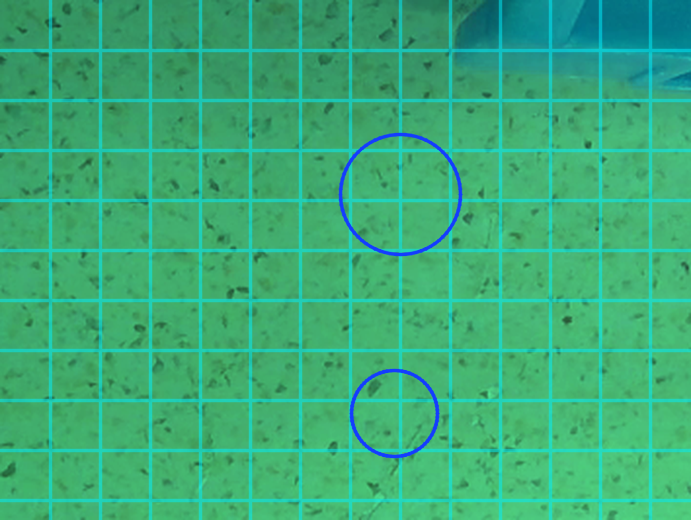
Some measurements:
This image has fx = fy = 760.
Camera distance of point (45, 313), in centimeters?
18.4 cm
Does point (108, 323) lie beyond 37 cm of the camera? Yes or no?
no
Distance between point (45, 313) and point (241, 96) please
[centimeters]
7.0 cm
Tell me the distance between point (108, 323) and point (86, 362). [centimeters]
1.1 cm
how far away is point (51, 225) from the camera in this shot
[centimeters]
18.3 cm
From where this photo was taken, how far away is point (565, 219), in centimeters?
19.6 cm
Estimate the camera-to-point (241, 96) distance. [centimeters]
18.5 cm
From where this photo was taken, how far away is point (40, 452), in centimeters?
18.6 cm
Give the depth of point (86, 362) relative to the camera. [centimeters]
18.6 cm
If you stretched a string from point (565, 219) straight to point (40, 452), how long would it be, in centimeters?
14.4 cm
